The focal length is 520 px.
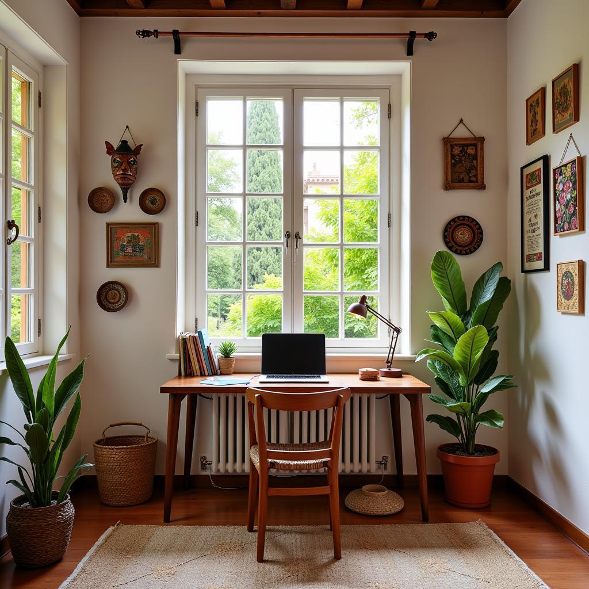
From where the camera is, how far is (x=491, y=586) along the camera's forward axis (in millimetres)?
2205

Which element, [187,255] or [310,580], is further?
[187,255]

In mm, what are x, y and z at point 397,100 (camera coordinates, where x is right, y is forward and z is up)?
(710, 3611, 1338)

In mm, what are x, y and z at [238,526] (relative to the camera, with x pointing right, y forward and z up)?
(-298, 2805, -1246)

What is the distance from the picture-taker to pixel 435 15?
338 cm

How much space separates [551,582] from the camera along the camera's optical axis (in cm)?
225

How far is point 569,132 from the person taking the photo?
2693mm

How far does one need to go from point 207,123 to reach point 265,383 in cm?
186

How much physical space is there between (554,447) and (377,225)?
1.74 m

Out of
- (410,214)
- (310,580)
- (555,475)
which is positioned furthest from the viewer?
(410,214)

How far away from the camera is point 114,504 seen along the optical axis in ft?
10.1

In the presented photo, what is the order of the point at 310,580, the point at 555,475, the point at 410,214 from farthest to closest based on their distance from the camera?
the point at 410,214, the point at 555,475, the point at 310,580

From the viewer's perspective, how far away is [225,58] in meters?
3.39

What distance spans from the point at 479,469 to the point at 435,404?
1.64ft

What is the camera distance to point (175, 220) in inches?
134

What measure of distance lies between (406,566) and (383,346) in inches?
58.8

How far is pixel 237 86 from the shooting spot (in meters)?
3.62

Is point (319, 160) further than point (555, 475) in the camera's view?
Yes

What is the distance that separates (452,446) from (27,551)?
7.87 ft

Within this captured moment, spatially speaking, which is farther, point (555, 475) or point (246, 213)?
point (246, 213)

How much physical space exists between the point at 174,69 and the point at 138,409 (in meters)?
2.22

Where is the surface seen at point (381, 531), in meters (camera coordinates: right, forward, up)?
(0.45, 2.74, -1.24)

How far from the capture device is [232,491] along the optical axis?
334cm
